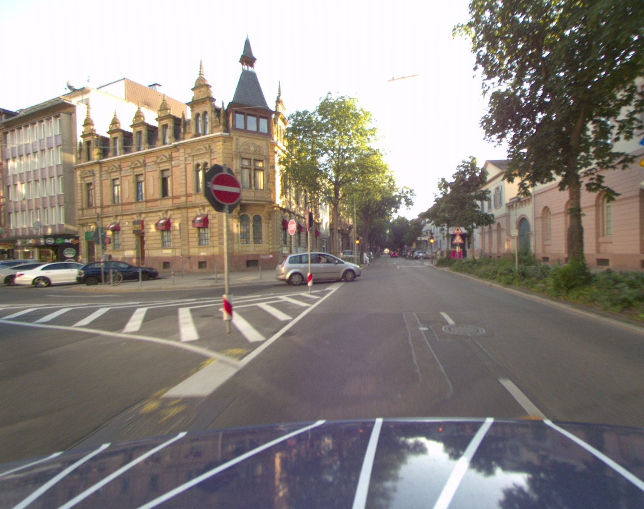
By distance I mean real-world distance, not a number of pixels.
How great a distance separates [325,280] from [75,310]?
906 centimetres

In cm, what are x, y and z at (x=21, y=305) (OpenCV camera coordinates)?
(-1117, 194, 1483)

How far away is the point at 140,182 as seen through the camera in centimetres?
3107

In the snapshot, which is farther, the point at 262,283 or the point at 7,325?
the point at 262,283

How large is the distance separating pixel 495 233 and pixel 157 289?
29299 mm

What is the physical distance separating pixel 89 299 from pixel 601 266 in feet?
80.0

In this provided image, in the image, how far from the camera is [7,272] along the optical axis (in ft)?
80.8

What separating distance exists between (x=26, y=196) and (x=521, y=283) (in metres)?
48.2

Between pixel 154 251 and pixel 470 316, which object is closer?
pixel 470 316

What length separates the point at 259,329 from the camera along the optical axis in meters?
7.50

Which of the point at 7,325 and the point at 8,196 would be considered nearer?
the point at 7,325

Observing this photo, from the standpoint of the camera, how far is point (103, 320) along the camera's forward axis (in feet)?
32.8

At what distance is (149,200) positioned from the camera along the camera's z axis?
30.0 m

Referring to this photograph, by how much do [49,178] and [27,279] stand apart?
19.4 metres

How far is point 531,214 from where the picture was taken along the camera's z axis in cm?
2369

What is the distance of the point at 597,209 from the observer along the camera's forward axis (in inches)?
598

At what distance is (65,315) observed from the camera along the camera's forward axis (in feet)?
36.8

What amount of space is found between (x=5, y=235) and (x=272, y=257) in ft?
117

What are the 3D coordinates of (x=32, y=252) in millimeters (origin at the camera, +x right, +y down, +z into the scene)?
(-29678, -188, 40648)

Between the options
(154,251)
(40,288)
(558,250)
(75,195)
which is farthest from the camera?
(75,195)

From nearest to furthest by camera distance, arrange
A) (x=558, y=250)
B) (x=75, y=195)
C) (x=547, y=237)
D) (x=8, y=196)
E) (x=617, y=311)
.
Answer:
1. (x=617, y=311)
2. (x=558, y=250)
3. (x=547, y=237)
4. (x=75, y=195)
5. (x=8, y=196)

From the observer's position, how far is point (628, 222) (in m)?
12.9

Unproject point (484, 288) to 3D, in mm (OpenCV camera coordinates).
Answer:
(7118, 1480, 13178)
